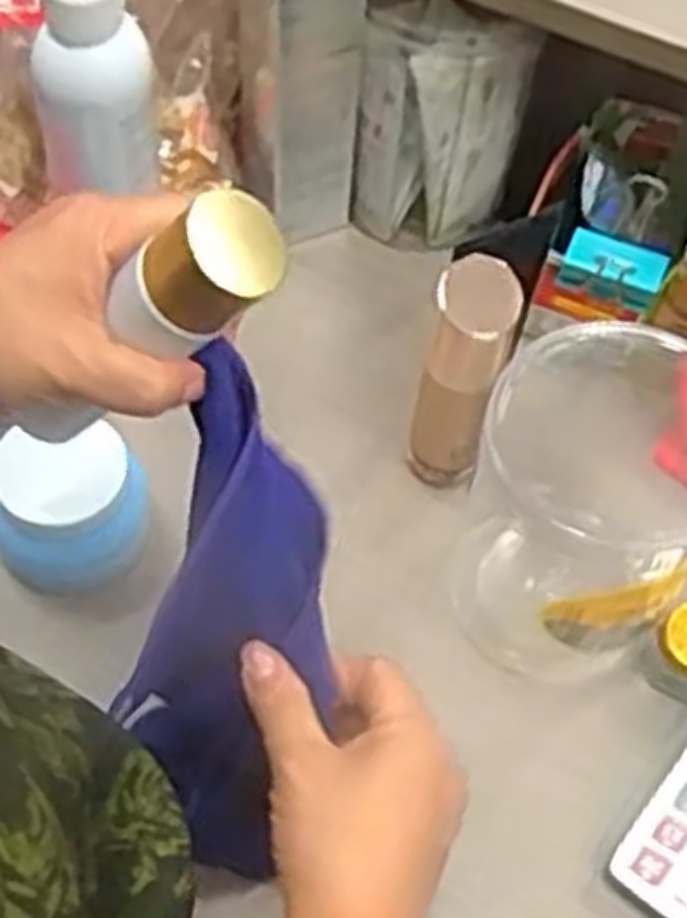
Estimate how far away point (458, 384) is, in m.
0.625
